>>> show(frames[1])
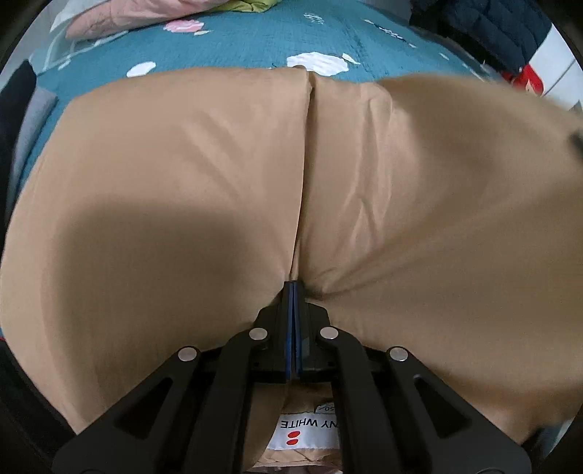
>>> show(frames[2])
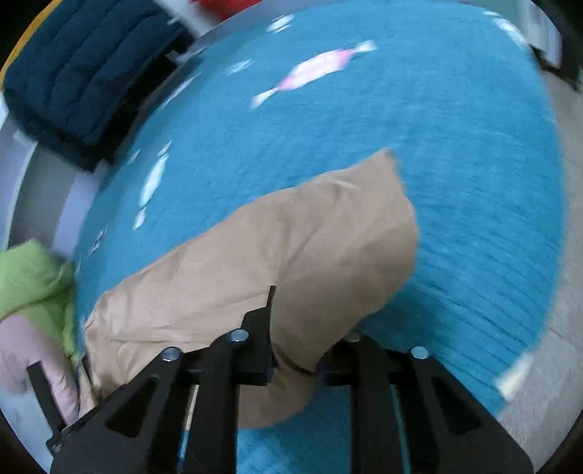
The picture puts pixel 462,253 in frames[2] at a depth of 9.9 centimeters.
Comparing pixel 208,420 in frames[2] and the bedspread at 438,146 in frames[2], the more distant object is the bedspread at 438,146 in frames[2].
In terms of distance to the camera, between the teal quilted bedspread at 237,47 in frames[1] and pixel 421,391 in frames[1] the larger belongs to the teal quilted bedspread at 237,47 in frames[1].
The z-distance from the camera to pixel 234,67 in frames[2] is 33.4 centimeters.
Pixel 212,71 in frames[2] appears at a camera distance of 39.1 centimeters.
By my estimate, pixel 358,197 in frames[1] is 12.0 centimeters from the camera.
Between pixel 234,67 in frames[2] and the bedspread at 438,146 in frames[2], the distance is 40.2 centimeters.
